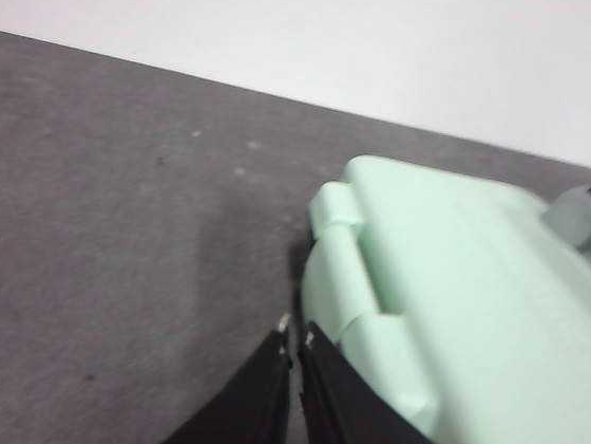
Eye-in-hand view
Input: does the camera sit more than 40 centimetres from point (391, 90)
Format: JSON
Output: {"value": true}
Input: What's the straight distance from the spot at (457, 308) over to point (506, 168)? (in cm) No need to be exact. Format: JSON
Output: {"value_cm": 56}
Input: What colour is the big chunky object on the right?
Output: It is a pale mint green.
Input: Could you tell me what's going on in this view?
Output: A smooth, pale mint green object with rounded edges and blocky parts along its side sits on a dark, speckled surface. Behind the surface is a plain, pale background. The dark tips of a gripper poke in at the bottom of the view.
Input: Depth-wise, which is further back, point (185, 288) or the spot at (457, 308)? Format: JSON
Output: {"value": "point (185, 288)"}
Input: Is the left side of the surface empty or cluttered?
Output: Empty
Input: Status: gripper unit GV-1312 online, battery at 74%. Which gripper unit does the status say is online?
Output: The gripper unit online is GV-1312.
